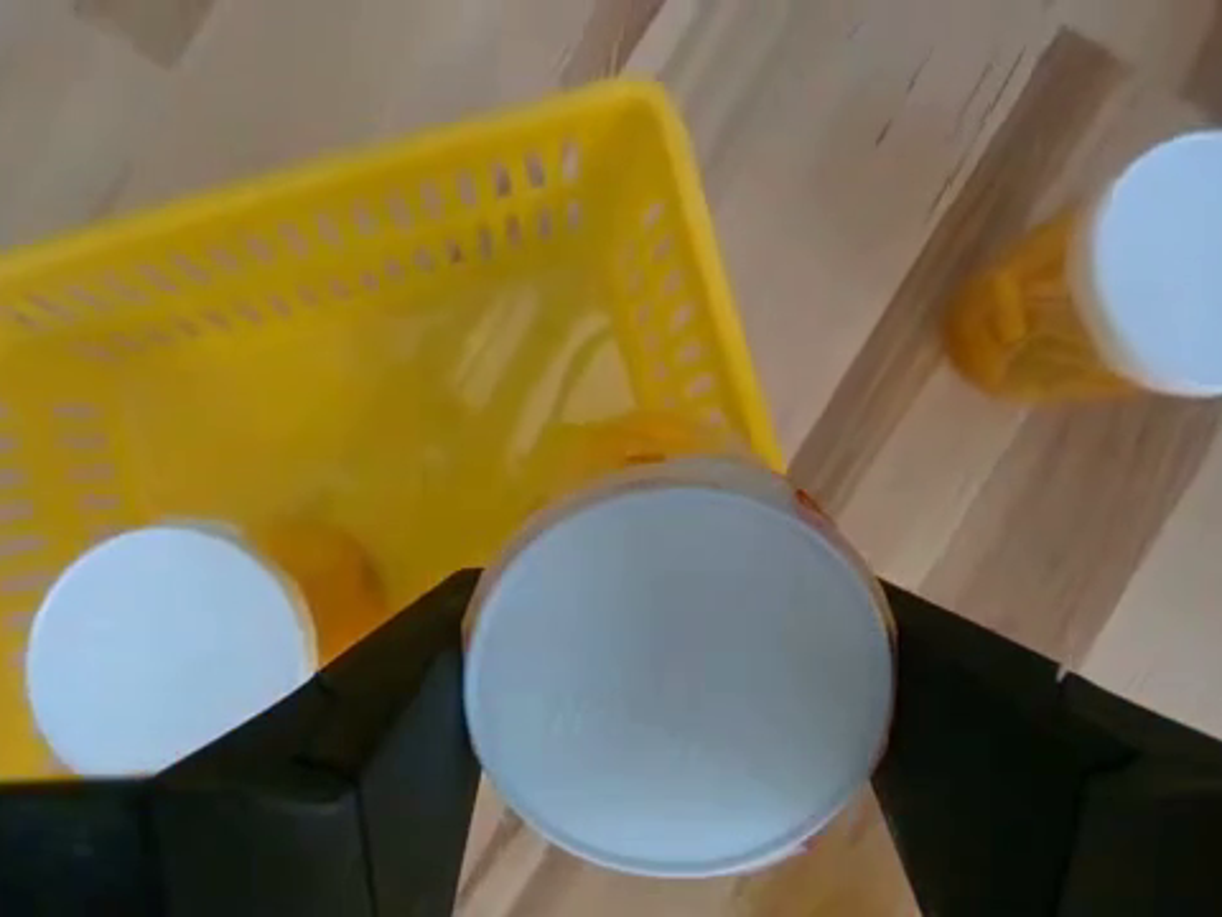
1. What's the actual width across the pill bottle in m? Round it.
0.05
